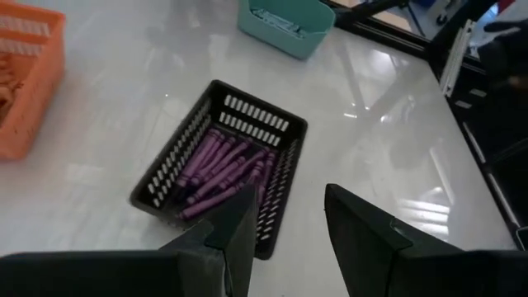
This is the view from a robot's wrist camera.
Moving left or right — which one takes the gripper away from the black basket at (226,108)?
right
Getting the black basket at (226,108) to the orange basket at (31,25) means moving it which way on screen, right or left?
left
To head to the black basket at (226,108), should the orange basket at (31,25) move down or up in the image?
down
